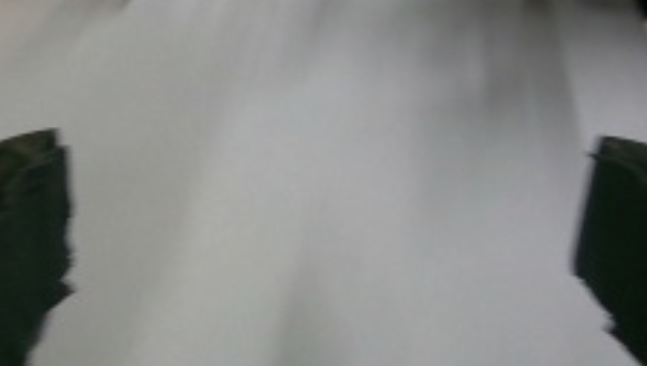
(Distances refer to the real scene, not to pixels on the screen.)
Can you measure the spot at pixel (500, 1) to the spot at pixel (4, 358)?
12.4 inches.

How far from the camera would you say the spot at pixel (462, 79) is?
11.1 inches.

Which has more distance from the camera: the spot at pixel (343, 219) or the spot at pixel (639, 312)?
The spot at pixel (343, 219).

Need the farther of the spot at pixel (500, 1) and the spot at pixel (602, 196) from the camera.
The spot at pixel (500, 1).

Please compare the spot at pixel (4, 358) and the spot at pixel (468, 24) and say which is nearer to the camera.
The spot at pixel (4, 358).

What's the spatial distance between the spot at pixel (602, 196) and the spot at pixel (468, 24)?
9.4 inches.

